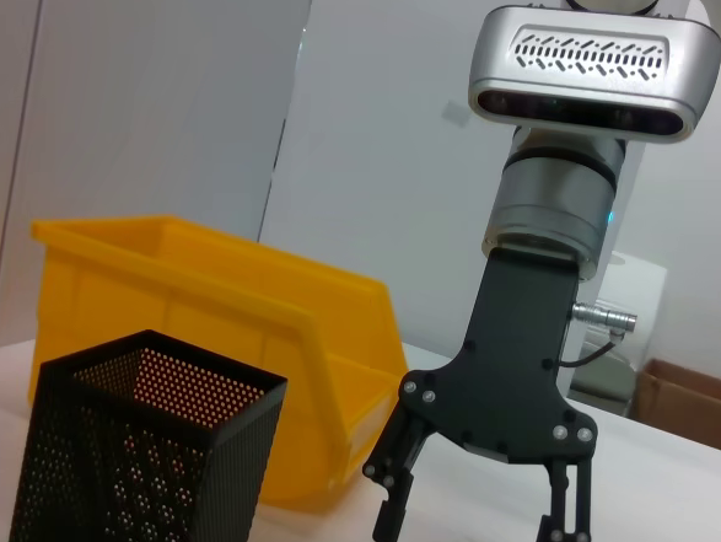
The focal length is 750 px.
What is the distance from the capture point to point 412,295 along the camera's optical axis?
0.885 metres

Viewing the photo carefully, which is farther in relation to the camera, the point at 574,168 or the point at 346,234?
the point at 346,234

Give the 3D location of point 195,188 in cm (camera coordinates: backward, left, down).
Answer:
(-75.2, 16.5, -8.3)

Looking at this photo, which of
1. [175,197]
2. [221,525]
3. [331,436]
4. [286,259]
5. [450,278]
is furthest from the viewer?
[450,278]

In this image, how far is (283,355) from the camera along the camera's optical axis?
1.330 feet

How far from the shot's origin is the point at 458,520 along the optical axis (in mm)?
475

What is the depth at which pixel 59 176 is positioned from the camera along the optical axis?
569 mm

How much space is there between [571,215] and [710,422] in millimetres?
1734

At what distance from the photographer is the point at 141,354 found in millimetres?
339

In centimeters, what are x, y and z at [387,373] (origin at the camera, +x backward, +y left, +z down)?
(-52.4, -1.9, 7.2)

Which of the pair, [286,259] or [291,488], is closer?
[291,488]

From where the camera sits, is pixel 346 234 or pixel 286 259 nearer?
pixel 286 259

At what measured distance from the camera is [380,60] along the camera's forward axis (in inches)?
33.87

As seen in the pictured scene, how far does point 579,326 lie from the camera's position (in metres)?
0.852

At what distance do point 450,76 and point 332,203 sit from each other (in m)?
0.199

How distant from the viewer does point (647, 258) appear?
1.856m

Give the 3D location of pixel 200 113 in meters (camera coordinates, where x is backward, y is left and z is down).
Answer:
(-0.723, 0.154, -0.151)

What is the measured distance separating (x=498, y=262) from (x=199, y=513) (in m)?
0.164

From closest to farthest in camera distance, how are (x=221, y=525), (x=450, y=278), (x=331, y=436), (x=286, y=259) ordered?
(x=221, y=525)
(x=331, y=436)
(x=286, y=259)
(x=450, y=278)

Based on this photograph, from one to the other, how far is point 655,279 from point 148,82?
1.454 metres

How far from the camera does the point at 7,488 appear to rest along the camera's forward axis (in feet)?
1.274

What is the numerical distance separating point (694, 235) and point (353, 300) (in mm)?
1545

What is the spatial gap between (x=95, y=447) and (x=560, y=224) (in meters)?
0.206
